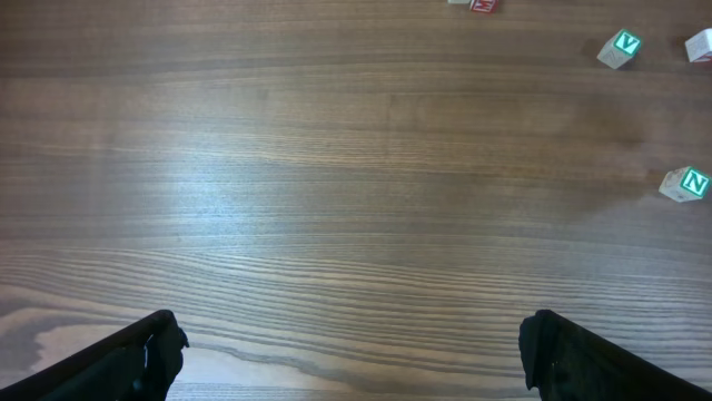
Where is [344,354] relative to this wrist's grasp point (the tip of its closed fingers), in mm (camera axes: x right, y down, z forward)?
(-14, 150, 338)

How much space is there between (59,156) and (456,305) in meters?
0.557

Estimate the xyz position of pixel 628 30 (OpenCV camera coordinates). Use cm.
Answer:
(37.3, -23.6, 49.2)

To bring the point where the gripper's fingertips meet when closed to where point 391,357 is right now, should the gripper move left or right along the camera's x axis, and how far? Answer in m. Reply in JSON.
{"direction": "right", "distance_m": 0.042}

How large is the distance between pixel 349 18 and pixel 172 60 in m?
0.254

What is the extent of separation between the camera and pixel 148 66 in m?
0.499

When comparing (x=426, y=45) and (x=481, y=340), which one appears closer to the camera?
(x=481, y=340)

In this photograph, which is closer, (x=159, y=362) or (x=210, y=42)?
(x=159, y=362)

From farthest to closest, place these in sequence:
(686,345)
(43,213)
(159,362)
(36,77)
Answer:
(36,77) > (43,213) > (686,345) > (159,362)

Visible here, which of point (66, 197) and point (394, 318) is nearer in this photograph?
point (394, 318)

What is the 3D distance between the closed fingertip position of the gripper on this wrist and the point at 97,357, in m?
0.056

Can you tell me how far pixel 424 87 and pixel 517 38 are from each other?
0.149 metres

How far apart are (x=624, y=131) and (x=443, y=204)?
10.23 inches

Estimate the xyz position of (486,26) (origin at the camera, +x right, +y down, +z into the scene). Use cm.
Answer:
(18.0, -24.3, 49.8)

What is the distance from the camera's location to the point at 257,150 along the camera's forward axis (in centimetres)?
47.6

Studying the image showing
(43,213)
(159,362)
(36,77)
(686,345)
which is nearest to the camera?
(159,362)

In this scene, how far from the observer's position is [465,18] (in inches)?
19.69

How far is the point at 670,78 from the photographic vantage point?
47.9cm

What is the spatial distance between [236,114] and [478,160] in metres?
0.327

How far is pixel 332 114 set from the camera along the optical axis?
48.1 cm

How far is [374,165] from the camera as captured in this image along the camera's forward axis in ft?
1.539

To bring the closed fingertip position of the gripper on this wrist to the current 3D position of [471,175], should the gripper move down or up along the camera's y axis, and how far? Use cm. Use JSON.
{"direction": "up", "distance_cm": 6.7}

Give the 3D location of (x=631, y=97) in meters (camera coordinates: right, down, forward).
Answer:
(0.366, -0.139, 0.476)

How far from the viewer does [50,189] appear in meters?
0.476

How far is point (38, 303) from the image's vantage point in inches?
17.82

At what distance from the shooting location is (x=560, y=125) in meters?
0.472

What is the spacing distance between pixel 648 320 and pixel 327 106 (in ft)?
1.565
